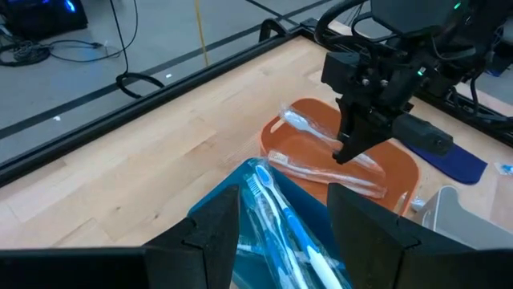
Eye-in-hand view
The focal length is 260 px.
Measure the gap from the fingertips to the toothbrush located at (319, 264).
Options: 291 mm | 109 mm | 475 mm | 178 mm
178 mm
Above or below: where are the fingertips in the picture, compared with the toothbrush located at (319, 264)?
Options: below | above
above
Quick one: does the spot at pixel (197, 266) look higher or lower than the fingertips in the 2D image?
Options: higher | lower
lower
